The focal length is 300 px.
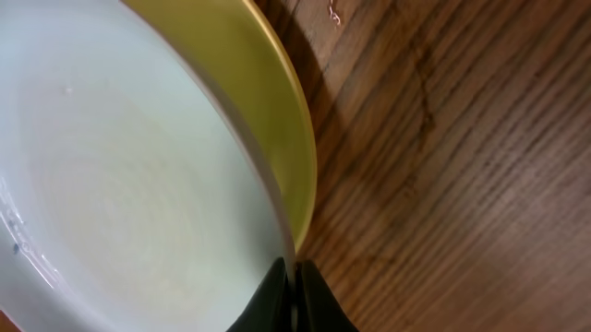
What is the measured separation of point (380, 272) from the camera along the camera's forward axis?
15.2 cm

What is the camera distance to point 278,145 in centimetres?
13.1

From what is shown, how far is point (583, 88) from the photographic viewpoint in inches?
4.10

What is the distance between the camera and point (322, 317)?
0.193ft

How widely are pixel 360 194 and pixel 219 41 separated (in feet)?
0.29

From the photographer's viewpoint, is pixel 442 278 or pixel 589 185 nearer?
pixel 589 185

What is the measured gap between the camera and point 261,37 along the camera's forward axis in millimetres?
115

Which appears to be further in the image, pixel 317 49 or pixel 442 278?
pixel 442 278

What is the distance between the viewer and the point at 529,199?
4.81 inches

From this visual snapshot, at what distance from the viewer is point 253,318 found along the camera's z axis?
59mm

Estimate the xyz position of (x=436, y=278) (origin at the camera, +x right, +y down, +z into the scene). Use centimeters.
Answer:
(7.1, 5.6, 14.7)

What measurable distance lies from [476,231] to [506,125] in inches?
1.92

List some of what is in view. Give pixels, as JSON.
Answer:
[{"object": "top plate", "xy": [121, 175]}]

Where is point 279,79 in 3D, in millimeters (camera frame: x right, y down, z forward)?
(-5, -34, 119)

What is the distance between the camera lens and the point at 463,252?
13.8 centimetres

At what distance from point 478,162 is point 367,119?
4.8cm

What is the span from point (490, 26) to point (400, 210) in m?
0.08
